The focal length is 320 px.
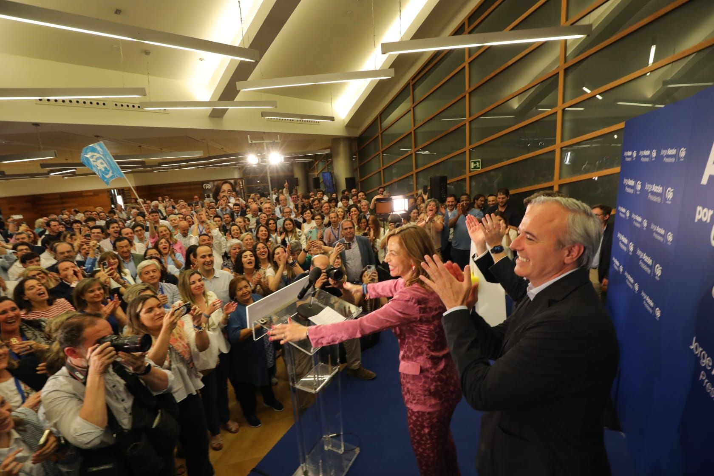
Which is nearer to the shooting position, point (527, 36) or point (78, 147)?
point (527, 36)

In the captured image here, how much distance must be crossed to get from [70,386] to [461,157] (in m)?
7.74

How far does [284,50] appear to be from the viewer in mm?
7762

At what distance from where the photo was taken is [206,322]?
227 centimetres

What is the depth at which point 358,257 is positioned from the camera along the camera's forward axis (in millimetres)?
3949

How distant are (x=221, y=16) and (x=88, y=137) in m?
6.14

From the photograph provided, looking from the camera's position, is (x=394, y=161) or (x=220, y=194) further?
(x=220, y=194)

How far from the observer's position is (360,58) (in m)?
9.20

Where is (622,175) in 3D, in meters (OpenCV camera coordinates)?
(2.09, -0.49, 2.55)

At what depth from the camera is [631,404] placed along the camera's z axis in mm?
2137

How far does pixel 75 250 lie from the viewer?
459 cm

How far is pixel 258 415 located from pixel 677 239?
128 inches

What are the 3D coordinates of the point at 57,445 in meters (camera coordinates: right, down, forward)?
(-1.25, 0.87, 1.36)

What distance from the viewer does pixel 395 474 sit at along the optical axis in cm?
227

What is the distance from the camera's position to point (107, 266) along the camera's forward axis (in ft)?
11.4

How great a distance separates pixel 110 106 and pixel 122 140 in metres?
4.10

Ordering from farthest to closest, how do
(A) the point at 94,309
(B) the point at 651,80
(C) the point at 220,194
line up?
(C) the point at 220,194, (B) the point at 651,80, (A) the point at 94,309

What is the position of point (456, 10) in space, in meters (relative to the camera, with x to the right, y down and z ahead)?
(2.22, -5.06, 7.21)

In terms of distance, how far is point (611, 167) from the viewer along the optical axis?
13.9ft

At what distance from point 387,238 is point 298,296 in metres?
0.60

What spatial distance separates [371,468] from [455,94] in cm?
763

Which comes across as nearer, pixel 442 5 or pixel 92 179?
pixel 442 5

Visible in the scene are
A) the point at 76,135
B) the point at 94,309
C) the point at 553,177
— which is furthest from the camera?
the point at 76,135
